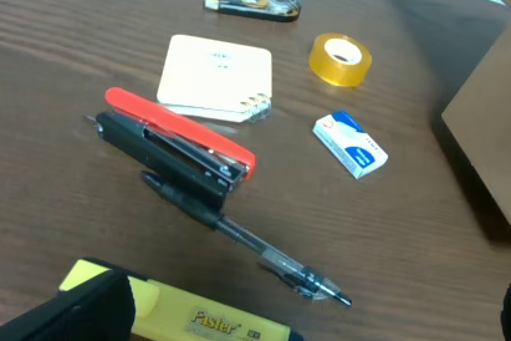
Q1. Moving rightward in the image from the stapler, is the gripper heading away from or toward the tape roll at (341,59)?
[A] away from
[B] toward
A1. B

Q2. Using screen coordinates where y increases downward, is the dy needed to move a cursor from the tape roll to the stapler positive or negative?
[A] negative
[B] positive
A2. B

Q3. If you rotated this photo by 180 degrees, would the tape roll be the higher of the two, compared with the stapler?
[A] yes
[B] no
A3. B

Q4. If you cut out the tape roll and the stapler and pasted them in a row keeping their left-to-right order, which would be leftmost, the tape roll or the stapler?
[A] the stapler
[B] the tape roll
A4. A

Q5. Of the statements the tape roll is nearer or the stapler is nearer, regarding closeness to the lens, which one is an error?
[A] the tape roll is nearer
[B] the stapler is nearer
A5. A

